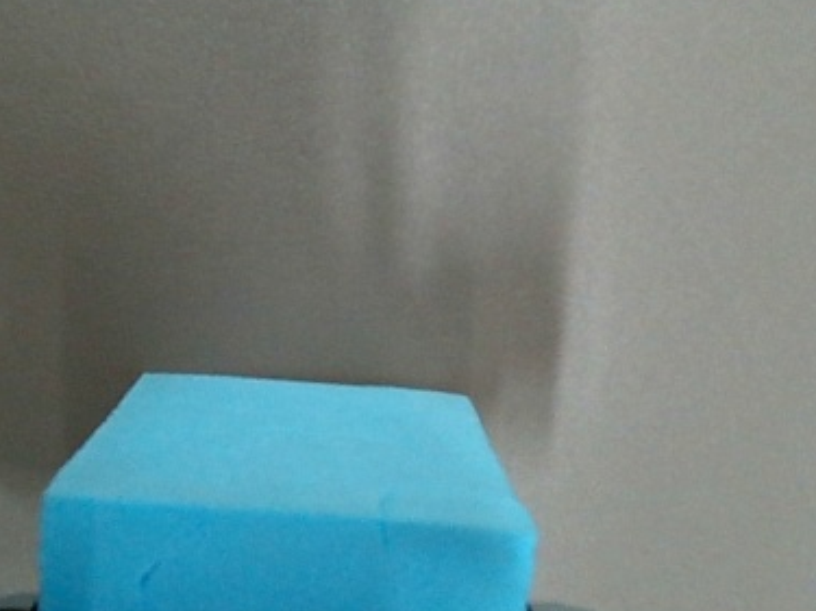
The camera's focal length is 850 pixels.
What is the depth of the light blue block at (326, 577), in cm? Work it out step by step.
Real span ~ 6.1 cm
Edge pixels: (41, 570), (529, 582)
Apparent span = sqrt((529 - 41)**2 + (582 - 570)**2) = 488 px
Depth = focal length * real span / apparent span = 850 * 6.1 / 488 = 10.6 cm
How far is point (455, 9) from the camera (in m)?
0.148
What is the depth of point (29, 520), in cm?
16.2
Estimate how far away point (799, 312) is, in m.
0.165
